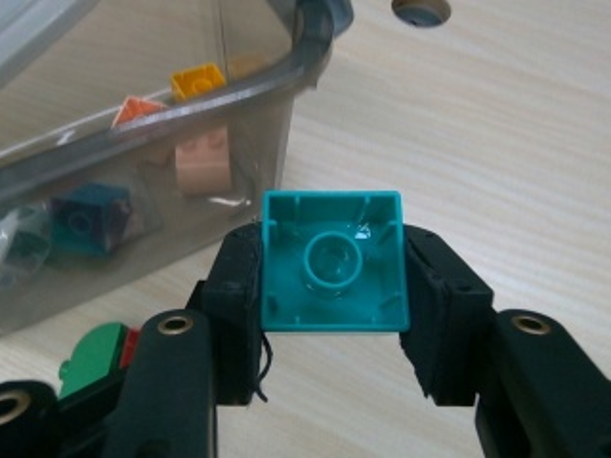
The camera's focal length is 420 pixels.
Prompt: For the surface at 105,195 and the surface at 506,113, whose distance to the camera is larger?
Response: The surface at 506,113

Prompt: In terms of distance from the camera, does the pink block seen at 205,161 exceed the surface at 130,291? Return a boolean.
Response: False

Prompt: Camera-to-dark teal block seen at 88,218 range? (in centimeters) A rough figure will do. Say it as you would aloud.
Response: Sixteen centimetres

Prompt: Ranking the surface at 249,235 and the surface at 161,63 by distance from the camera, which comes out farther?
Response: The surface at 161,63

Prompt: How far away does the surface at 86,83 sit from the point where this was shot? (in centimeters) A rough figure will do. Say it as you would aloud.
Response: Thirty centimetres

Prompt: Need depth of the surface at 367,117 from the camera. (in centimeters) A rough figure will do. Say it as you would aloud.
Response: Twenty-nine centimetres

